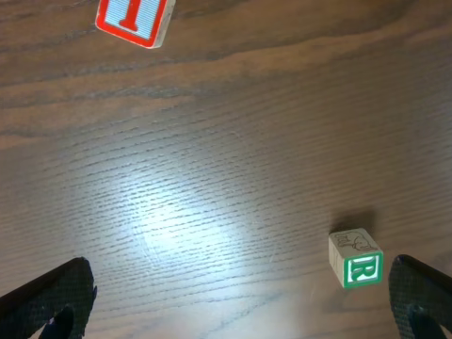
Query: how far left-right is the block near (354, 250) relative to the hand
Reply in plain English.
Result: To line the gripper up with the block near (354, 250), it needs to move 3.5in to the right.
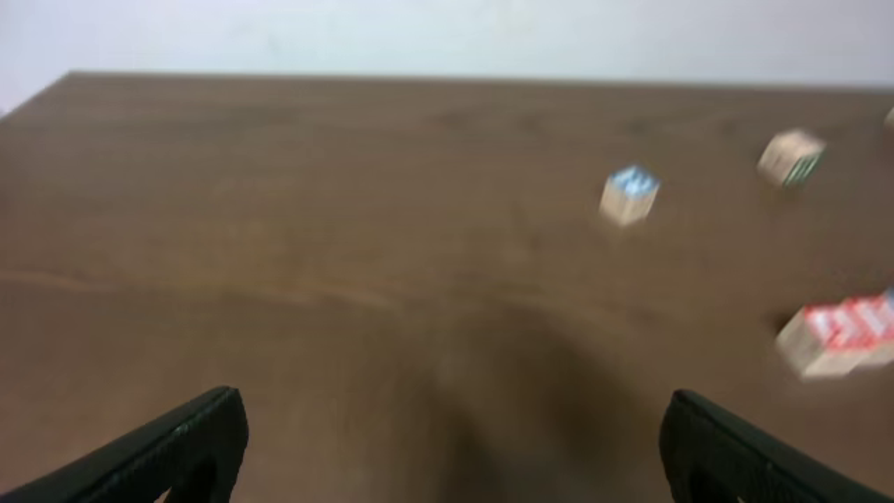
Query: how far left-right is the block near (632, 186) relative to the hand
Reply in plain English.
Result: To line the gripper up with the block near (632, 186), it needs to move 5.7in to the right.
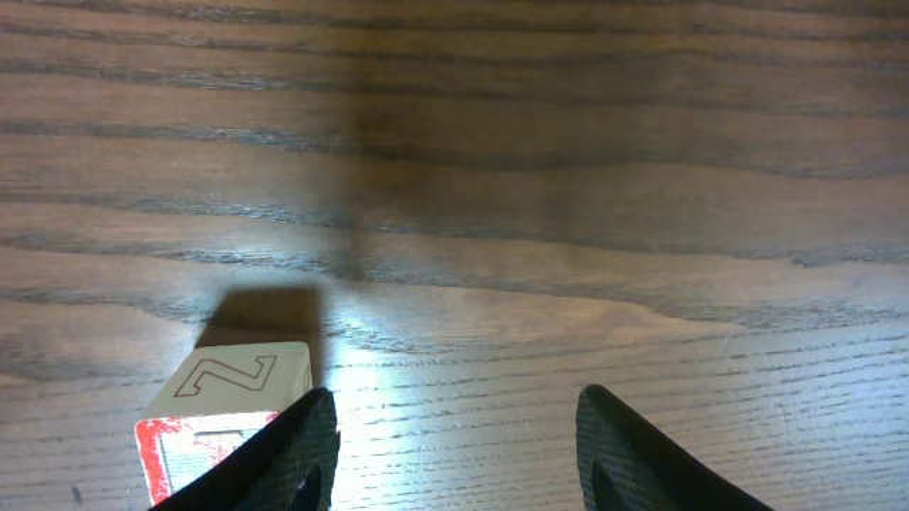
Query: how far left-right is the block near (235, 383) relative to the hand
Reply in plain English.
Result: To line the gripper up with the block near (235, 383), it needs to move 2.0in to the left.
